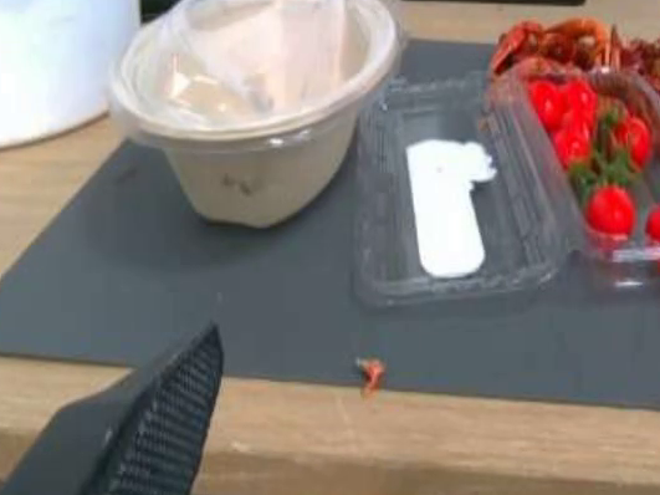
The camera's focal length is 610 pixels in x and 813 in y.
[INFO] the spot at (234, 172) z distance from camera: 31.0 cm.
[INFO] the spot at (30, 425) range from camera: 25.7 cm.
[INFO] farther of the spot at (16, 199) and the spot at (533, 56): The spot at (533, 56).
[INFO] Euclidean distance the spot at (234, 172) to the spot at (318, 121): 4.8 cm.
